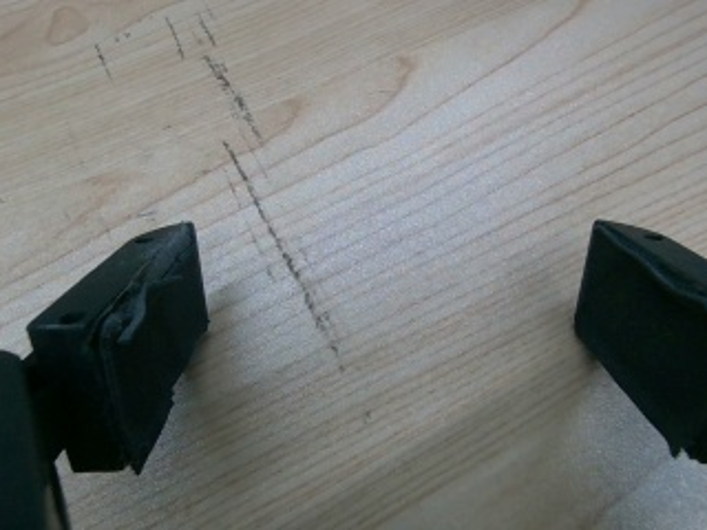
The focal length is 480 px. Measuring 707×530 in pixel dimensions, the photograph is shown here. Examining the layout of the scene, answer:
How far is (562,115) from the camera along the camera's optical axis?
0.13 meters

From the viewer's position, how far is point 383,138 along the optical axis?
0.12 meters

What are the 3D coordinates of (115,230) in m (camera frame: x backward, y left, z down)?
(-0.113, 0.056, -0.008)

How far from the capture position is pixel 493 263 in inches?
4.28

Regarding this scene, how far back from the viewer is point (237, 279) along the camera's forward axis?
0.11 m

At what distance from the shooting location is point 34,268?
10.9 centimetres

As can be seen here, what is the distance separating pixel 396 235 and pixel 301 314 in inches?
1.13

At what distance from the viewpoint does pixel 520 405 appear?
0.10 metres

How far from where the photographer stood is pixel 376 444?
0.306ft

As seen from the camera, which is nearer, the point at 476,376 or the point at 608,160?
the point at 476,376

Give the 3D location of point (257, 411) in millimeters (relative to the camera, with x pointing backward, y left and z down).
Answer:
(-96, 19, 29)

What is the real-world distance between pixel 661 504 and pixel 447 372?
0.151 feet

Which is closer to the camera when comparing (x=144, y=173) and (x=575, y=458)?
(x=575, y=458)

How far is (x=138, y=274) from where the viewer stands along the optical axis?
74 mm

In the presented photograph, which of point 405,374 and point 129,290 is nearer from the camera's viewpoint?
point 129,290

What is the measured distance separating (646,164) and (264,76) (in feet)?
0.34

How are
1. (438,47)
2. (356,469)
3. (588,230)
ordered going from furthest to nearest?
(438,47) > (588,230) > (356,469)

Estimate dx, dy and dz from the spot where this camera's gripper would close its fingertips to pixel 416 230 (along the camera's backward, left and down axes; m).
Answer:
(-0.001, -0.003, -0.010)

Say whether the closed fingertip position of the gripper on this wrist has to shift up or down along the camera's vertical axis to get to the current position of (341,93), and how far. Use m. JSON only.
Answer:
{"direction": "up", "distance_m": 0.048}

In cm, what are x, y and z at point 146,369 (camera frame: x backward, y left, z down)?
(-7.2, 3.1, 1.6)

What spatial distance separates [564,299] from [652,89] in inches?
2.82

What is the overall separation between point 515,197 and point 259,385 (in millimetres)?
74

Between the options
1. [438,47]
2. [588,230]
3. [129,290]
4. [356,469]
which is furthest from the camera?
[438,47]

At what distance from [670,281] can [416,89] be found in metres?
0.08

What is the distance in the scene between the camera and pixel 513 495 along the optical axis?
0.293ft

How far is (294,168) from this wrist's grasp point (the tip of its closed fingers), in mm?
38

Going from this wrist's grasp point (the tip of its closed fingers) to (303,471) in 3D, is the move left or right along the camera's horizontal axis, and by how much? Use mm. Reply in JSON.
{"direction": "left", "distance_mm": 21}
